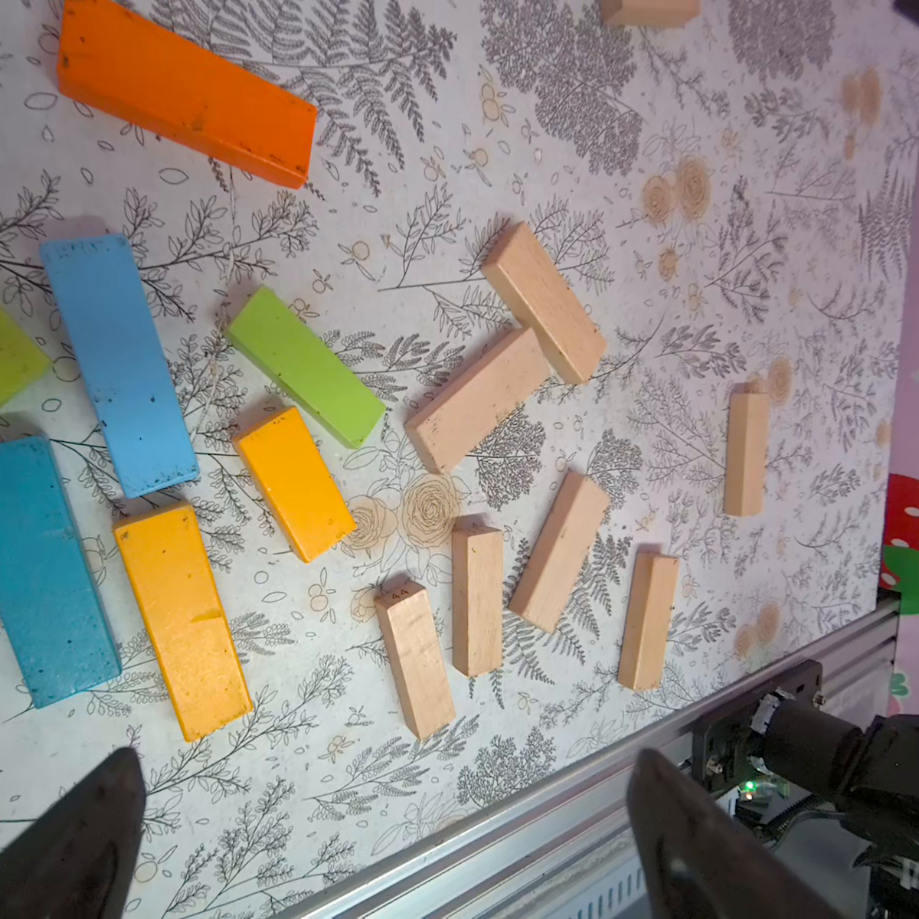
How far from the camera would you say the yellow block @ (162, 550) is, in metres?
I'd estimate 0.200m.

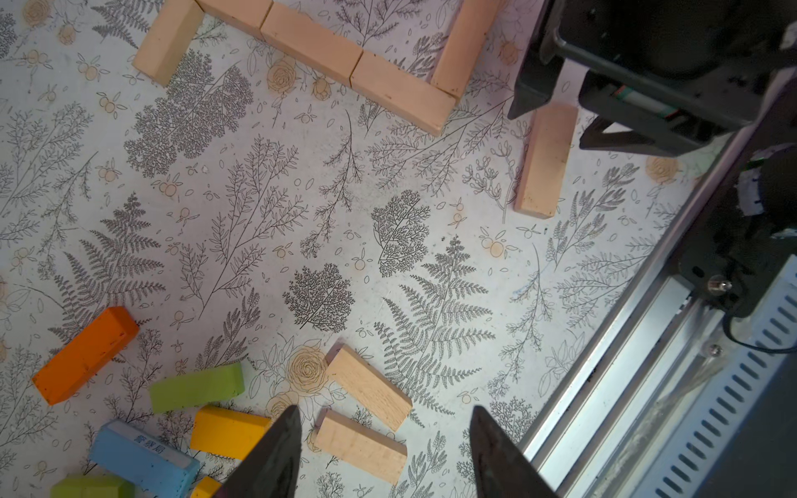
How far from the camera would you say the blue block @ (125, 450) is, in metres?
I'd estimate 0.234m.

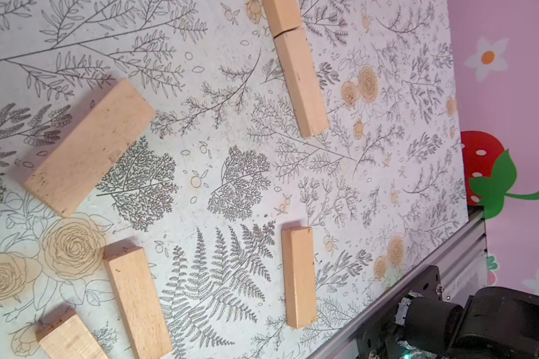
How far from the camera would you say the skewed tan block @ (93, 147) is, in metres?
I'd estimate 0.205m.

